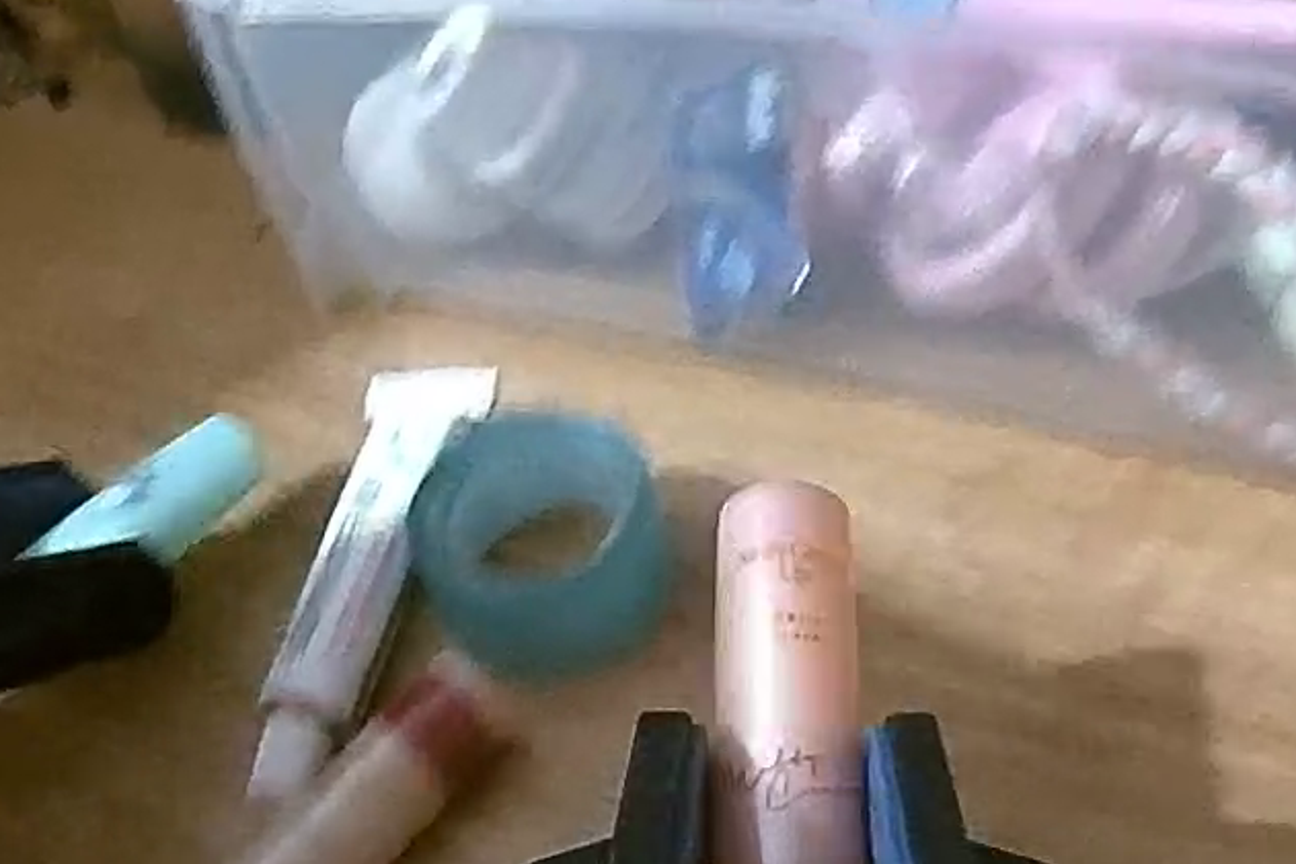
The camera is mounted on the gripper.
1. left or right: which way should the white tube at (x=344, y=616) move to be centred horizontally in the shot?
right
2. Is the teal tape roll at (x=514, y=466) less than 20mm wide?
no
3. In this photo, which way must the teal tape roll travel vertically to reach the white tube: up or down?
down
